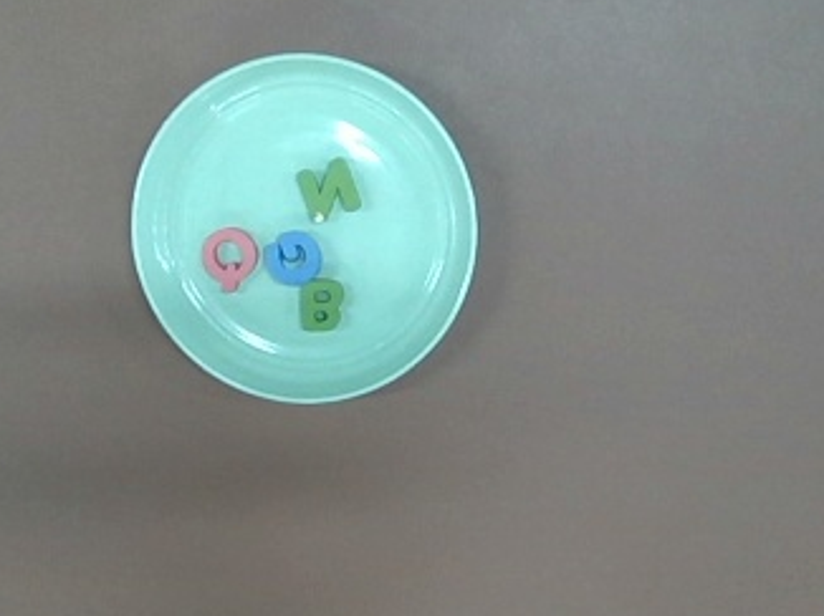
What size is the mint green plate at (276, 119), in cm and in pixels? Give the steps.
Physical span ~ 19.8 cm
Opposite edges: (304, 54), (304, 402)
Apparent span = 402 - 54 = 348 px
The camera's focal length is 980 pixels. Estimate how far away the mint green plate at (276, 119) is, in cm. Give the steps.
Depth = focal length * physical span / apparent span = 980 * 19.8 / 348 = 55.8 cm
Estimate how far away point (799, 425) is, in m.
0.595
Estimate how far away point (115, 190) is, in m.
0.583
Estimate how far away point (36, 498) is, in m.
0.637
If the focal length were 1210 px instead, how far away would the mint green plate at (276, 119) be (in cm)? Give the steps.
Depth = focal length * physical span / apparent span = 1210 * 19.8 / 348 = 68.8 cm
